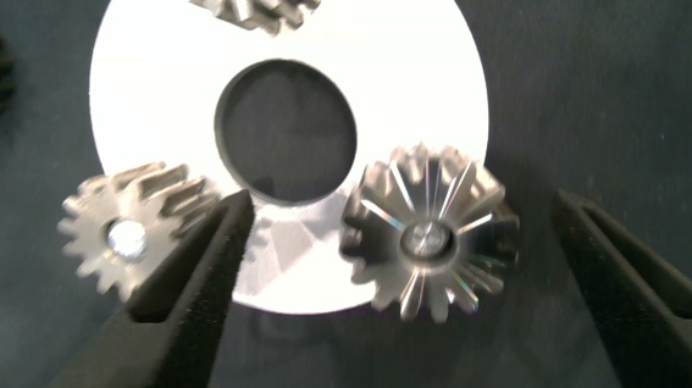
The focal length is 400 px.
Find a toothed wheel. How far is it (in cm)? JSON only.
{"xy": [431, 223], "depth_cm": 10.0}
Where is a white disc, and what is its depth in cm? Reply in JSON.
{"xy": [391, 48], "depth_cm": 12.5}
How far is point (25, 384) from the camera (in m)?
0.194
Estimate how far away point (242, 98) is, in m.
0.140
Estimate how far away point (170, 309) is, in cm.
8.5
